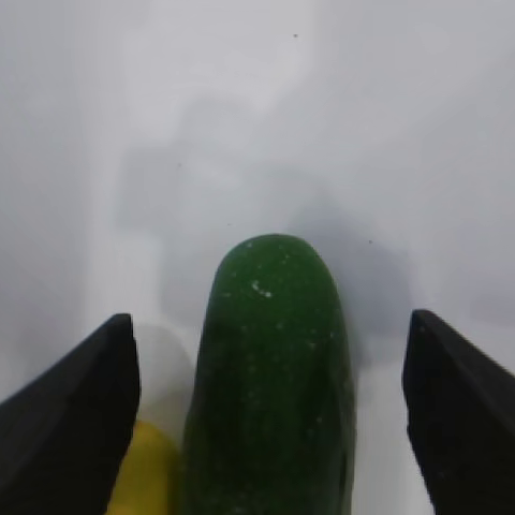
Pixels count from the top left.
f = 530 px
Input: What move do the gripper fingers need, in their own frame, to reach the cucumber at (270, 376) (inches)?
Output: right by 0.0 / down by 0.1 / back by 0.2
